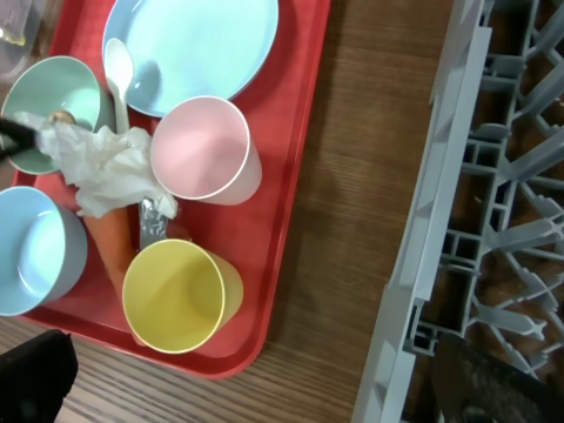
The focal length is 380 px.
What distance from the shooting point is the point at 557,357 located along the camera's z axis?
0.279 meters

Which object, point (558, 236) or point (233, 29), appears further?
point (233, 29)

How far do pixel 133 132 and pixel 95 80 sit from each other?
87 mm

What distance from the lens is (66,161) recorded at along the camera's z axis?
0.293 m

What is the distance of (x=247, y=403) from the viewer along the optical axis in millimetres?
315

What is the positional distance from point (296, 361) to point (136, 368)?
0.148 m

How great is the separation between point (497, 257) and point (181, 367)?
26.2 centimetres

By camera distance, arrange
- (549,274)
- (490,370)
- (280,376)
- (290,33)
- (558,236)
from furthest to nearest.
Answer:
(290,33) → (280,376) → (549,274) → (558,236) → (490,370)

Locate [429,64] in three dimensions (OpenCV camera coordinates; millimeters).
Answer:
(125, -126, 335)

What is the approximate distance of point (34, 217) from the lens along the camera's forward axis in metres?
0.372

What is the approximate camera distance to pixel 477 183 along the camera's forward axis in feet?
1.016

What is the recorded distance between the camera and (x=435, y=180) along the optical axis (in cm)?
22.9

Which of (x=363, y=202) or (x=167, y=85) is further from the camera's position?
(x=167, y=85)

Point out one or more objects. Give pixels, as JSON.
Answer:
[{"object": "rack", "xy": [536, 176]}]

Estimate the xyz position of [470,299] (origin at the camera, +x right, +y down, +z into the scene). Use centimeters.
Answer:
(13.2, 6.2, 27.9)

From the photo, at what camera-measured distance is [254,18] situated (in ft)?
1.204

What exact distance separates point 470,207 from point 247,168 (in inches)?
6.97

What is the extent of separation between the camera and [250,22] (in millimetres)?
368
